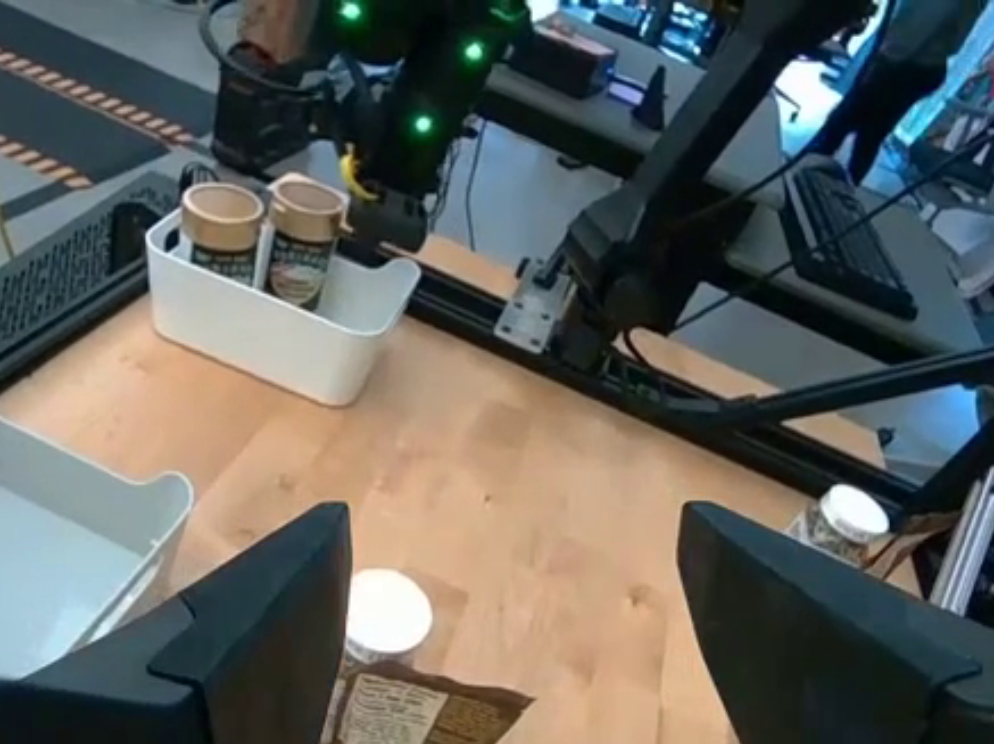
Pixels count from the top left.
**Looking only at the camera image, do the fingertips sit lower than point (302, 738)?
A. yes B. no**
B

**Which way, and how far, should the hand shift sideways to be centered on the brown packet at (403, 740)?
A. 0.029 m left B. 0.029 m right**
A

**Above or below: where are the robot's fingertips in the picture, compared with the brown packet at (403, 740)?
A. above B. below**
A

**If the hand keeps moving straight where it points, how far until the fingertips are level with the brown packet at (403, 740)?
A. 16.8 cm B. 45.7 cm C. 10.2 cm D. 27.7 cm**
A

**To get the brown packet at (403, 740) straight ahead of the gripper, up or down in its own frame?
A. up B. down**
B

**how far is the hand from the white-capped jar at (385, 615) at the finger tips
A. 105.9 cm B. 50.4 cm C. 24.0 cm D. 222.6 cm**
C

